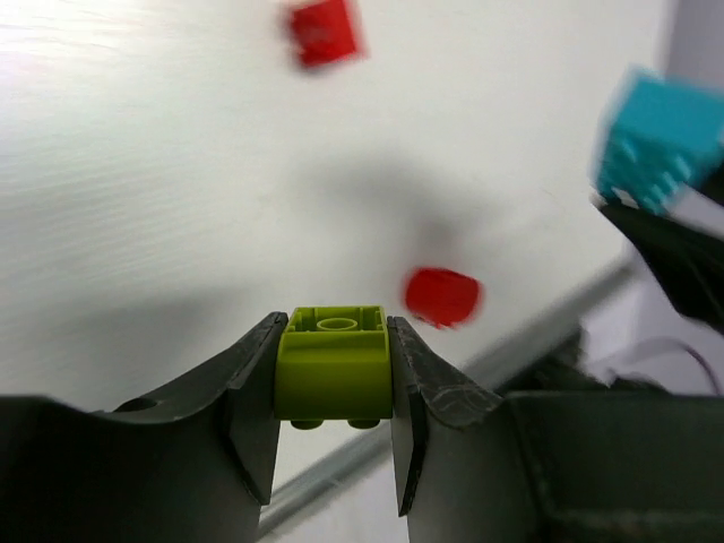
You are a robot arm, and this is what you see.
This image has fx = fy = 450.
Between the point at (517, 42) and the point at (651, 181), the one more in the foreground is the point at (651, 181).
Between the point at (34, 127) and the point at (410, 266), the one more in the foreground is the point at (34, 127).
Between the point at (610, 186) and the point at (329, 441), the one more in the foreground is the point at (610, 186).
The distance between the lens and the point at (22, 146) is 18 centimeters.
